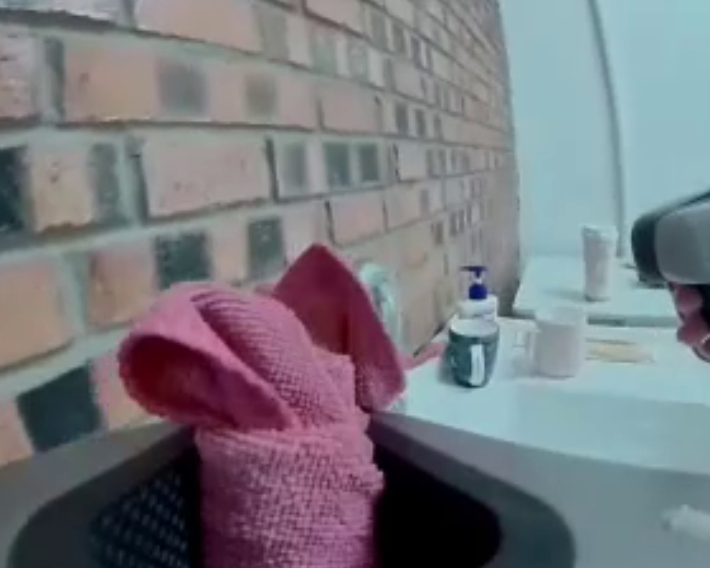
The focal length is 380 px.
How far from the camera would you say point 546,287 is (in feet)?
3.54

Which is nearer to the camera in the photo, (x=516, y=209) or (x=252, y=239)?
(x=252, y=239)

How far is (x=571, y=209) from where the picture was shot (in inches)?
52.83

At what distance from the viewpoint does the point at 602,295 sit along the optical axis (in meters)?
0.93

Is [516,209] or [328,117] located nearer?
[328,117]

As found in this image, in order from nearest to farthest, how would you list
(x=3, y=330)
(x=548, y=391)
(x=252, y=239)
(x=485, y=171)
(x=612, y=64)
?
(x=3, y=330), (x=252, y=239), (x=548, y=391), (x=485, y=171), (x=612, y=64)

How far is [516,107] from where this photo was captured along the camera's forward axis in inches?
52.13

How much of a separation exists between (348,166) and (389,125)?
4.83 inches

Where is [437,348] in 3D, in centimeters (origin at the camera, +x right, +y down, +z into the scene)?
(14.0, 10.9, 65.8)

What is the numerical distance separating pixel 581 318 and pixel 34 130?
0.70m

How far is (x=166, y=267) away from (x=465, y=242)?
2.271 feet

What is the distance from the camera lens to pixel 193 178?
0.23 m

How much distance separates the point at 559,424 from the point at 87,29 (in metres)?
0.71

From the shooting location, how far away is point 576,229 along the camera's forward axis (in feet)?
4.44

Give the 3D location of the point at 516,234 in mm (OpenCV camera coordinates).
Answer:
(593, -171, 1390)

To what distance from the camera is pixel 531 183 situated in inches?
54.31

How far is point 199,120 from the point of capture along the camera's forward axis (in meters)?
0.23
